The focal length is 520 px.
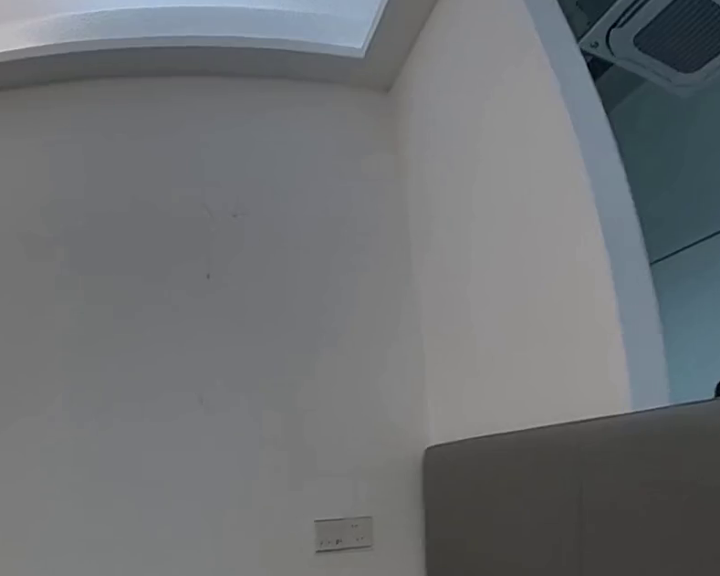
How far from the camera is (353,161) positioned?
1.858 meters

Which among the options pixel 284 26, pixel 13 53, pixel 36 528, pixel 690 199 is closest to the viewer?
pixel 36 528

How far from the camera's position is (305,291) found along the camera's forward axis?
63.66 inches

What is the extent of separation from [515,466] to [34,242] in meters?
1.506

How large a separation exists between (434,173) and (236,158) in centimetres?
64.9

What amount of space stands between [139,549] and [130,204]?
1.066m

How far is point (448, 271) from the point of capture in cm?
153.0

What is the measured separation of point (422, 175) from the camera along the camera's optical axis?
1.742 meters

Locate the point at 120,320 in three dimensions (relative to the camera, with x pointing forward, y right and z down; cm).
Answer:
(142.4, -70.0, 6.9)

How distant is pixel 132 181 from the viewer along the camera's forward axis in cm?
160.4

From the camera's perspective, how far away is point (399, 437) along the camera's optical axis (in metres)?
1.527

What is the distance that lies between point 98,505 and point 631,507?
1298mm

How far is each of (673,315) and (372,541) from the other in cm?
562.1

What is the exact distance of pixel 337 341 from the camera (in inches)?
62.39

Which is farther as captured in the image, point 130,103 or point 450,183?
point 130,103

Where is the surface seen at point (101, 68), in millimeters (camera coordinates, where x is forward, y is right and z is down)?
(1704, -890, -874)

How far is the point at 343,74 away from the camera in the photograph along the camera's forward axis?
1.948 m

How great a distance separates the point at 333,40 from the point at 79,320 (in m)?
1.388

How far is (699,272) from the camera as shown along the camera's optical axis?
207.91 inches

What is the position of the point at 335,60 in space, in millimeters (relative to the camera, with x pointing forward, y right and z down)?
(1875, -67, -860)

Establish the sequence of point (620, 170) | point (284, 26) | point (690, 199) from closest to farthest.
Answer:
point (620, 170) < point (284, 26) < point (690, 199)

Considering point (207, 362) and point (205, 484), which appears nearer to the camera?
point (205, 484)

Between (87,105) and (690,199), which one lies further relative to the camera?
(690,199)
